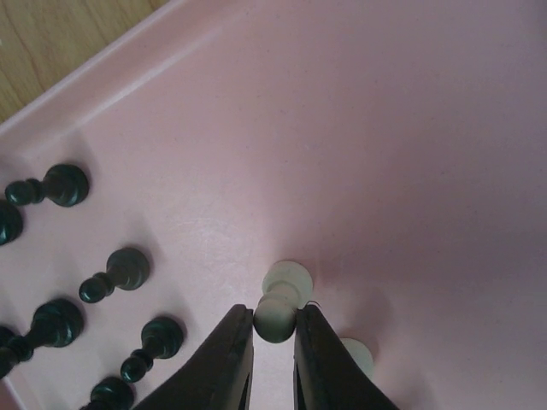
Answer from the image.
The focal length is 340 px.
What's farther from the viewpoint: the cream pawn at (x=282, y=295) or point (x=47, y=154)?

point (x=47, y=154)

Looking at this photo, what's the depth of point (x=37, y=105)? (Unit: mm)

105 mm

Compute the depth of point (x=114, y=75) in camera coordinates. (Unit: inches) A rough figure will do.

4 in

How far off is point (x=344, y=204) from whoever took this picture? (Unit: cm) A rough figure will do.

10 cm

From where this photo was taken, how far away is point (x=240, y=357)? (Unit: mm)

74 mm

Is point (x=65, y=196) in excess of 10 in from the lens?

no

